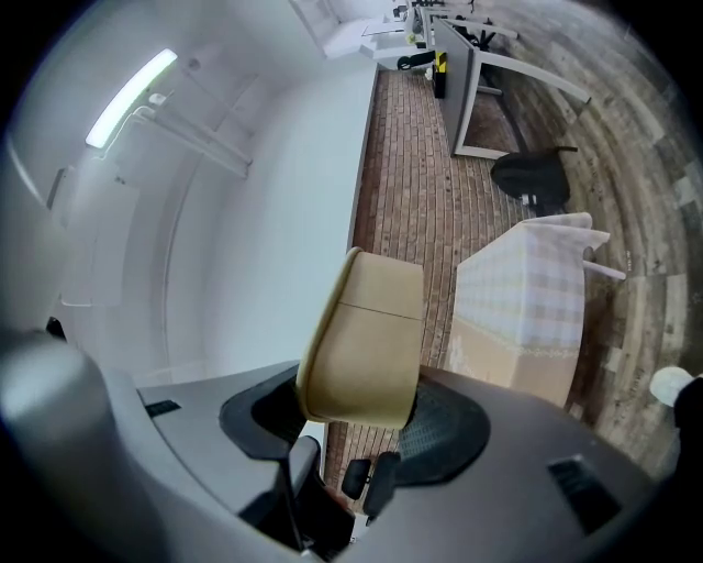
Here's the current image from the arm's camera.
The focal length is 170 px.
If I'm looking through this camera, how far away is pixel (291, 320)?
1.168 m.
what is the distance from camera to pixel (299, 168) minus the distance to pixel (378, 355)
1.223 m.
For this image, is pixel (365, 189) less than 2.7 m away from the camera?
Yes.
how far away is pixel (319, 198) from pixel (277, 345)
1.195 m.
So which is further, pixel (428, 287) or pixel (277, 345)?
Pixel (277, 345).
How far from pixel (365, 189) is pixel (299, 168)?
0.654 m.
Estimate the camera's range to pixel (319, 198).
1.193 m.
